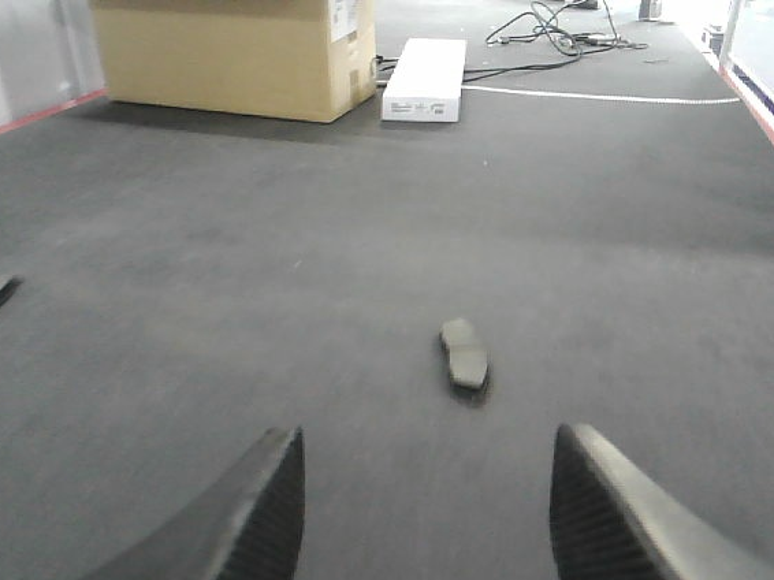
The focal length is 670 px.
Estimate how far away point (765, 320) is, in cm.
63.7
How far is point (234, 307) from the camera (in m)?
0.644
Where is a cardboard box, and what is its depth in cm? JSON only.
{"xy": [265, 58], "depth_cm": 116.0}
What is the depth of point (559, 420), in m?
0.509
